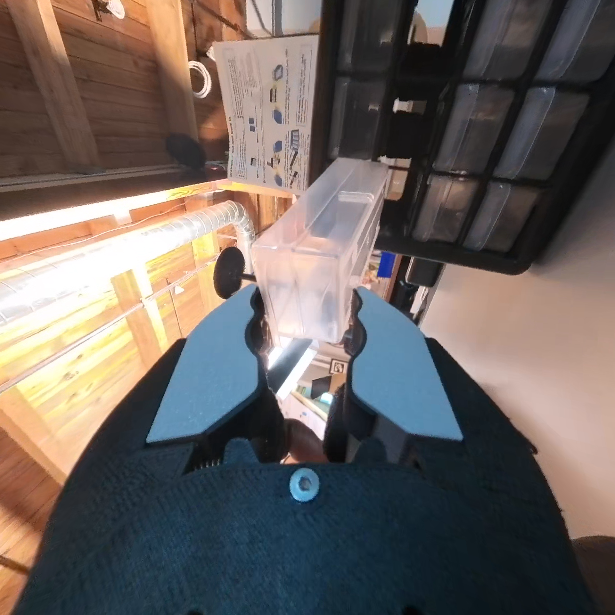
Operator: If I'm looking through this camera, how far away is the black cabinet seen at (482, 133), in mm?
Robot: The depth is 201 mm.
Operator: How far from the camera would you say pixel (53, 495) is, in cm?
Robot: Somewhere near 265.8 cm.
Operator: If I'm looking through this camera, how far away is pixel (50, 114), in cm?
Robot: 194.1 cm from the camera.
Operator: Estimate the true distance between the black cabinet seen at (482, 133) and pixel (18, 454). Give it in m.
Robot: It's about 3.670 m.
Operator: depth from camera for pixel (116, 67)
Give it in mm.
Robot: About 2306 mm from the camera.
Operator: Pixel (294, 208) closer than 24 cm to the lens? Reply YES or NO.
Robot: YES
